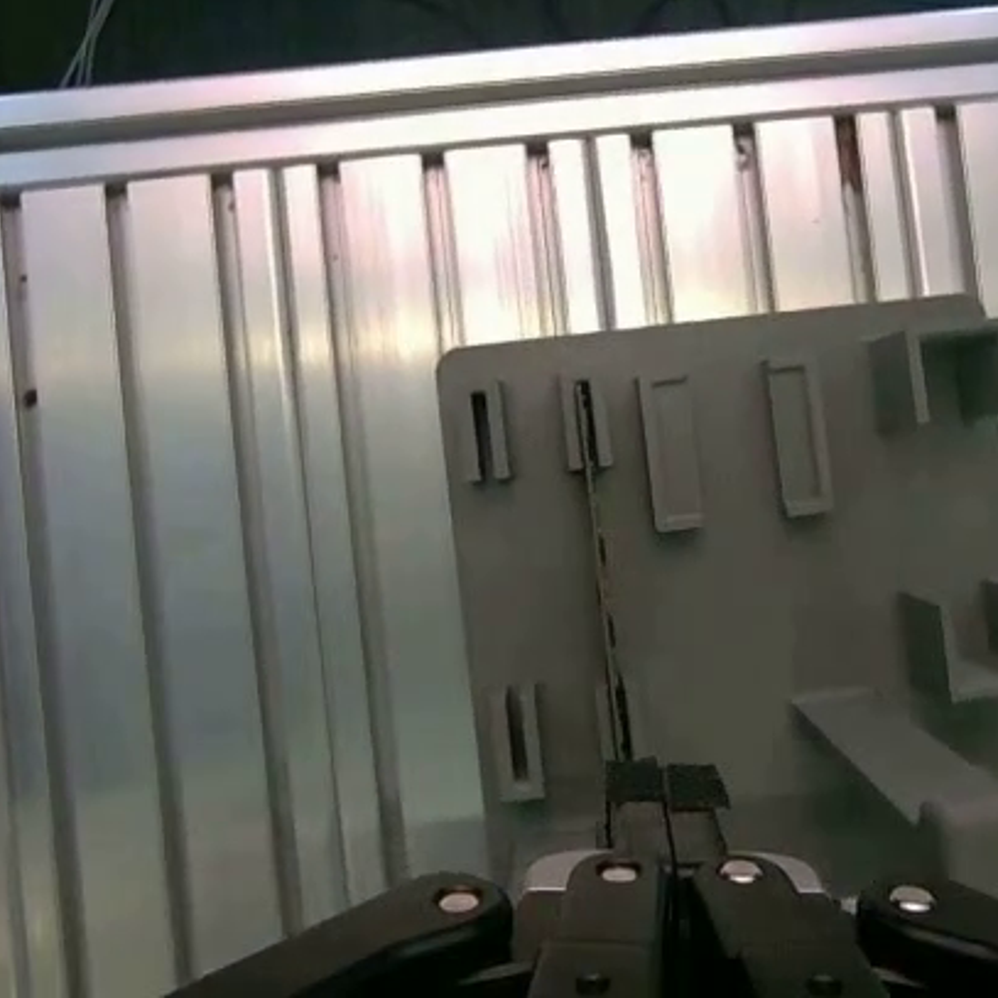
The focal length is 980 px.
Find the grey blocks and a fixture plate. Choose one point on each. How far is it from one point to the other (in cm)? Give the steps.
Grey blocks: pixel (670, 454), depth ≈ 34.9 cm
Fixture plate: pixel (793, 633), depth ≈ 35.7 cm
Difference in the image plane ≈ 8.0 cm
Depth difference = 35.7 - 34.9 = 0.8 cm
Distance = sqrt(difference in the image plane^2 + depth difference^2) = sqrt(8.0^2 + 0.8^2) = 8.0 cm
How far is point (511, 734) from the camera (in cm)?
33.6
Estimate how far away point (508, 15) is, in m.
1.211
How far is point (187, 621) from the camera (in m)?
0.357
